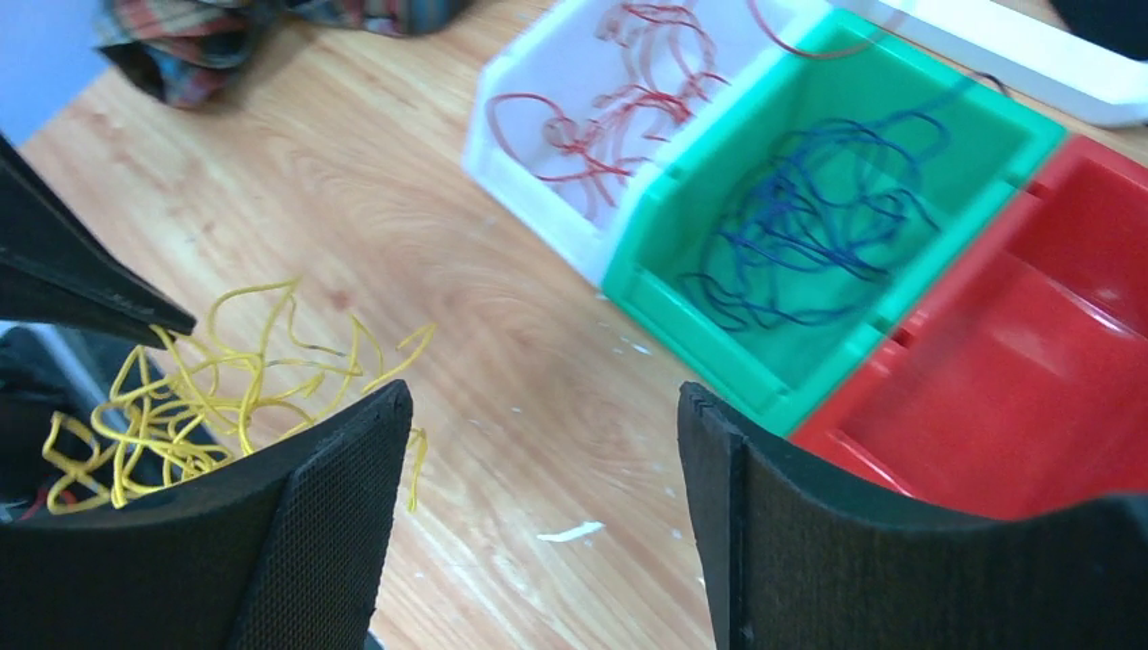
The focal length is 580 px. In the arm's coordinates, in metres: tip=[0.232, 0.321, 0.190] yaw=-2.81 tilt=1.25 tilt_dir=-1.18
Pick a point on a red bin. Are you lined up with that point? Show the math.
Red bin: pixel (1003, 393)
Where the gripper would land if lowered vertically: (615, 478)
Gap right in the picture ≈ 0.196 m
Gap up in the picture ≈ 0.037 m
Picture right, in the arm's axes = (cos(yaw), sin(yaw)) = (cos(-2.81), sin(-2.81)) = (-0.946, -0.326)
Picture up, in the arm's axes = (-sin(yaw), cos(yaw)) = (0.326, -0.946)
Move = gap right × picture right + gap up × picture up = 0.196 × (-0.946, -0.326) + 0.037 × (0.326, -0.946) = (-0.173, -0.099) m
Target = tip + move = (0.232, 0.321) + (-0.173, -0.099) = (0.059, 0.222) m
Length of the move = √((-0.173)² + (-0.099)²) = 0.199 m
Lined up (within 0.02 m)? 0.199 ≥ 0.02, so no
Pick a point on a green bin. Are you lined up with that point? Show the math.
Green bin: pixel (678, 271)
Where the gripper would land if lowered vertically: (615, 478)
Gap right in the picture ≈ 0.040 m
Gap up in the picture ≈ 0.114 m
Picture right, in the arm's axes = (cos(yaw), sin(yaw)) = (cos(-2.81), sin(-2.81)) = (-0.946, -0.326)
Picture up, in the arm's axes = (-sin(yaw), cos(yaw)) = (0.326, -0.946)
Move = gap right × picture right + gap up × picture up = 0.040 × (-0.946, -0.326) + 0.114 × (0.326, -0.946) = (-0.001, -0.121) m
Target = tip + move = (0.232, 0.321) + (-0.001, -0.121) = (0.231, 0.200) m
Length of the move = √((-0.001)² + (-0.121)²) = 0.121 m
Lined up (within 0.02 m)? 0.121 ≥ 0.02, so no
